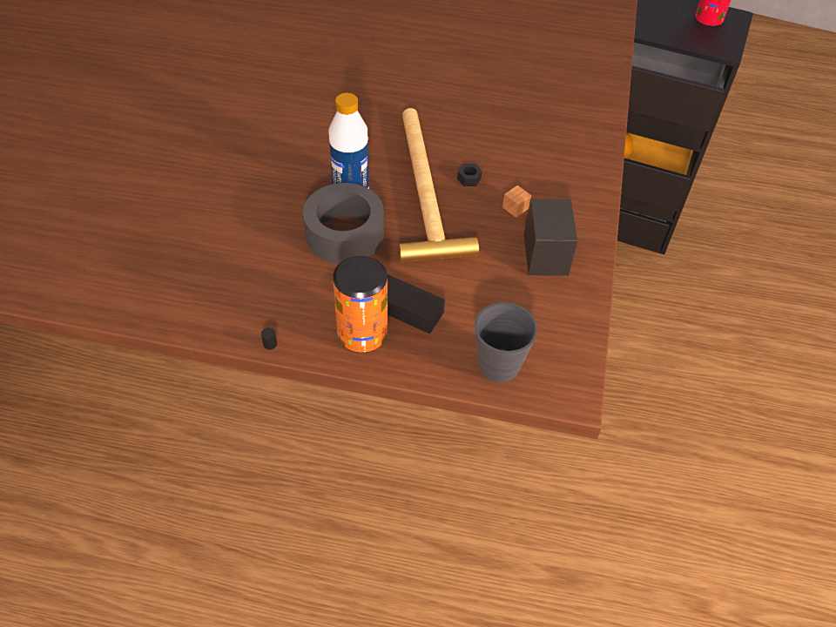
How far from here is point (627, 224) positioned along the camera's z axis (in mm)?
2301

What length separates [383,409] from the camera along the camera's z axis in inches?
79.52

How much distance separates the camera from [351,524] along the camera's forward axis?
184.0 centimetres

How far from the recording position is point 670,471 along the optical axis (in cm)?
194.2

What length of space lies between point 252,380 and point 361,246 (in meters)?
0.993

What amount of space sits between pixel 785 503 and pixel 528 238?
1.125 m

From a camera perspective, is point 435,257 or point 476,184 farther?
point 476,184

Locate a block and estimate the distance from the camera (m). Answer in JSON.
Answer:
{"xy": [549, 237], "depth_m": 1.123}

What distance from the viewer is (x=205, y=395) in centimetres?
202.9

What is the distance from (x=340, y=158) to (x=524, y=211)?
28.5 cm

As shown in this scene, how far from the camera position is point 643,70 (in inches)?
72.52

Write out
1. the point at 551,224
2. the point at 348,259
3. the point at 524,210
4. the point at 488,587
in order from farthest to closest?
1. the point at 488,587
2. the point at 524,210
3. the point at 551,224
4. the point at 348,259

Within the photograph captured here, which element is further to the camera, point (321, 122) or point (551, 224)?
point (321, 122)

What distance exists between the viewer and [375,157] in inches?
51.79

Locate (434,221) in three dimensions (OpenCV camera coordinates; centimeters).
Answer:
(2.3, -13.1, 120.0)

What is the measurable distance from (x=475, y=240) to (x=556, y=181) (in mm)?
204

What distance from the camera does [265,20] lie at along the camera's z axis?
1.529m

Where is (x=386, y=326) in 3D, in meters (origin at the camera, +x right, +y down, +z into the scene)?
(-0.041, 0.016, 1.077)
